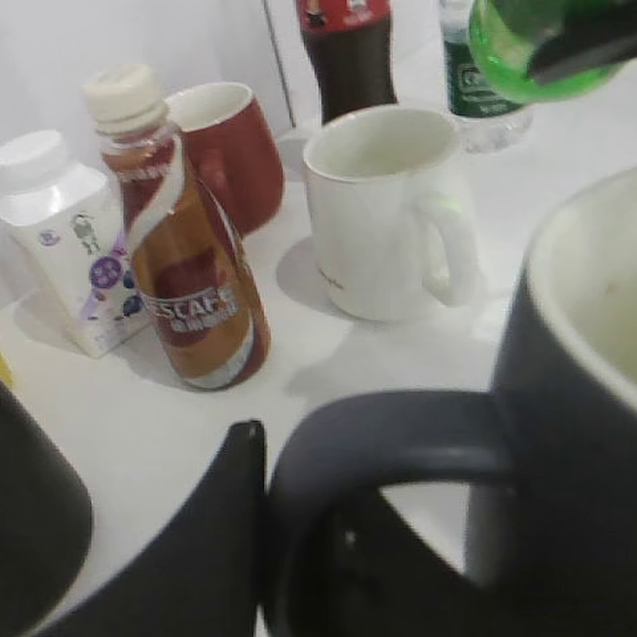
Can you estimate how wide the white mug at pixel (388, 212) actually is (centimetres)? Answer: 8.5
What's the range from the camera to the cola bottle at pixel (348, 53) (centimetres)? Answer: 42.7
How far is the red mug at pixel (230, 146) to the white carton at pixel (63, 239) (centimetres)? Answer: 13.4
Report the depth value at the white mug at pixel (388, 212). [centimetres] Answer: 31.6
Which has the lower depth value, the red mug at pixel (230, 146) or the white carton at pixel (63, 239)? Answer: white carton
